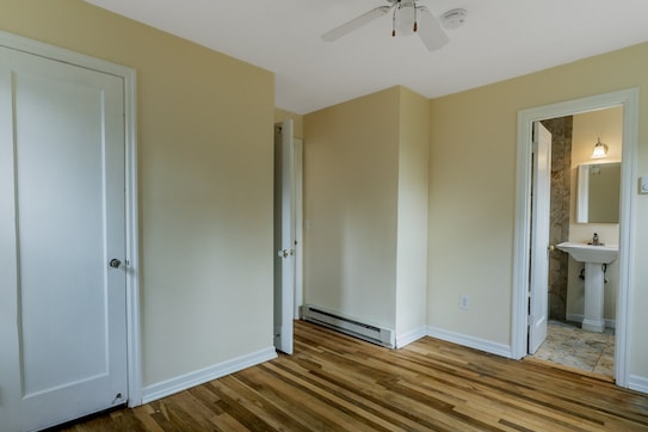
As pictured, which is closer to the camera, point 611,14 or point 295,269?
point 611,14

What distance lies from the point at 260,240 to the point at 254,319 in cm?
66

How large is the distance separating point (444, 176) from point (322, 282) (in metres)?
1.75

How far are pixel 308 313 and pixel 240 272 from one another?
1.60 meters

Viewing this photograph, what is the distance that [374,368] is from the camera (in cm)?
286

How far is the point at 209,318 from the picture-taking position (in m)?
2.57

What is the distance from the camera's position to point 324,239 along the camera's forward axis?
3.97m

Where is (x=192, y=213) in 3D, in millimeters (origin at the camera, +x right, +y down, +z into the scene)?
(-946, -19, 2471)

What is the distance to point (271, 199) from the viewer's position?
2.97 metres

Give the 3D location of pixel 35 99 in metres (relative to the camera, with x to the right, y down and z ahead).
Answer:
(-1.56, -0.63, 1.85)

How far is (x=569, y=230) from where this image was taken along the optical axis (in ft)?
13.9

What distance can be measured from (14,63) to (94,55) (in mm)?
399

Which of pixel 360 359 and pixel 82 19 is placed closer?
pixel 82 19

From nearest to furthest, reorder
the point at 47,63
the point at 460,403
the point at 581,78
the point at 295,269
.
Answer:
the point at 47,63 < the point at 460,403 < the point at 581,78 < the point at 295,269

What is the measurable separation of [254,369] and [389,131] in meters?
2.43

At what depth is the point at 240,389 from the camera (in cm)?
246

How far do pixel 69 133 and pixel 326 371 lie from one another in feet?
7.92

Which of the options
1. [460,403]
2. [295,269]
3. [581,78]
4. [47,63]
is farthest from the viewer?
[295,269]

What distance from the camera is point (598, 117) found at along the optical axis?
13.3 ft

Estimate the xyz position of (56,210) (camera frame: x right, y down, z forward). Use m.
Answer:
(-1.50, -0.03, 1.91)

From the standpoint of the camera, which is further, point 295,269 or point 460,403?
point 295,269

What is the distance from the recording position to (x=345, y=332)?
3.69 metres

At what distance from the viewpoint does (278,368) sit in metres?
2.82
